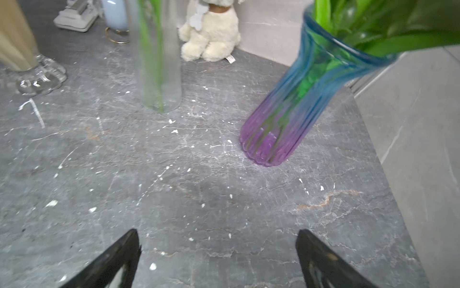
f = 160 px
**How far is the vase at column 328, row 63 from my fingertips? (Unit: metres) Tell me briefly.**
0.175 m.

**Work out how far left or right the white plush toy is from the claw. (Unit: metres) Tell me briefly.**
About 0.031 m to the left, I think.

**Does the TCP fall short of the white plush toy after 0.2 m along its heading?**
yes

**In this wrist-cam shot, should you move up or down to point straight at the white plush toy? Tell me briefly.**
Up from the camera's view.

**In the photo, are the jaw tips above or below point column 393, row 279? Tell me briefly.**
The jaw tips appear above point column 393, row 279 in the photo.

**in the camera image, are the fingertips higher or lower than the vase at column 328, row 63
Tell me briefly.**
In the camera image, the fingertips appear lower than the vase at column 328, row 63.

